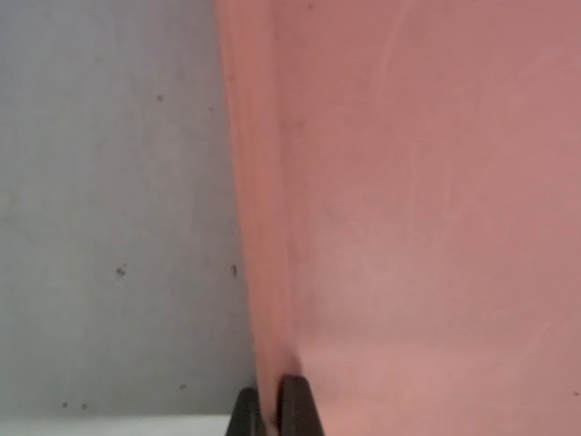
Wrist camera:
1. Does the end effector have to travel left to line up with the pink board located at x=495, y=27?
no
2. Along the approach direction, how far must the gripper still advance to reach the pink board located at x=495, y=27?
approximately 0.6 inches
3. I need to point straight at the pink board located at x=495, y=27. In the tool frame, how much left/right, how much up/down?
right by 1.9 inches and up by 3.2 inches
